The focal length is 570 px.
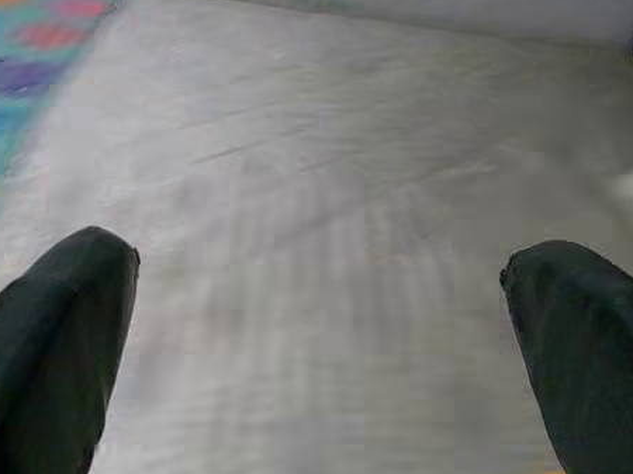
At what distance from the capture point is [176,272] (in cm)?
62.6

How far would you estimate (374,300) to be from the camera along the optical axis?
2.123 ft

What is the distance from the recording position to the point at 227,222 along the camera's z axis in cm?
70.7

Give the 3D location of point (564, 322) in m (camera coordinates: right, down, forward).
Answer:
(0.036, 0.013, 0.087)

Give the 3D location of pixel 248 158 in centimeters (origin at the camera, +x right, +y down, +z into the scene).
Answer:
(-9.9, -11.4, 82.4)

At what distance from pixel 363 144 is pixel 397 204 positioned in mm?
156

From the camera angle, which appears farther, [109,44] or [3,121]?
[109,44]

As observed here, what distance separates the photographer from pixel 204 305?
59.5cm

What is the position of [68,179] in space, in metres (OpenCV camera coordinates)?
(-0.320, -0.074, 0.719)

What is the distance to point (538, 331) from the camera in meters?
0.097

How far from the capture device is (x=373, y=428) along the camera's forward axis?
1.707 ft

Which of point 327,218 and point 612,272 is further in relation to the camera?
point 327,218

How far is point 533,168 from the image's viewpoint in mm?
947

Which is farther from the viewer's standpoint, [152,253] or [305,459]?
[152,253]

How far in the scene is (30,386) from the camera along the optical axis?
0.195 ft

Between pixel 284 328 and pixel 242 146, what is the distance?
0.348 m

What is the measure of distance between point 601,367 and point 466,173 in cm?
84.9

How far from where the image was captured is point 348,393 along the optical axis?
0.545m

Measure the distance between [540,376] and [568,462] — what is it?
0.53 inches

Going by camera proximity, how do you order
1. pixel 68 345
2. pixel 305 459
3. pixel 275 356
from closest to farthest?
1. pixel 68 345
2. pixel 305 459
3. pixel 275 356

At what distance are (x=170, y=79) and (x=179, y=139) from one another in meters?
0.197

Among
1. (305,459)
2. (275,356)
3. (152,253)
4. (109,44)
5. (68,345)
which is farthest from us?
(109,44)

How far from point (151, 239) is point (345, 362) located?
0.873 ft
